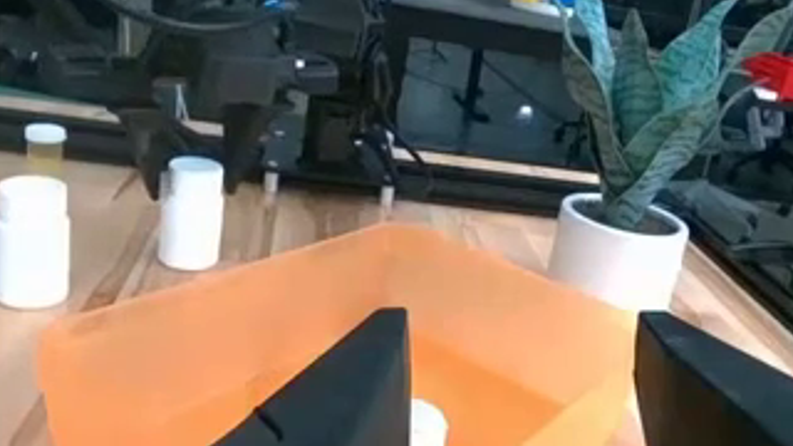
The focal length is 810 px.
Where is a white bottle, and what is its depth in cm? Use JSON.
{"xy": [33, 196], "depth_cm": 44.6}
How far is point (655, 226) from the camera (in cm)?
59.9
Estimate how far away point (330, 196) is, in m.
0.726
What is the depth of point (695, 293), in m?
0.658
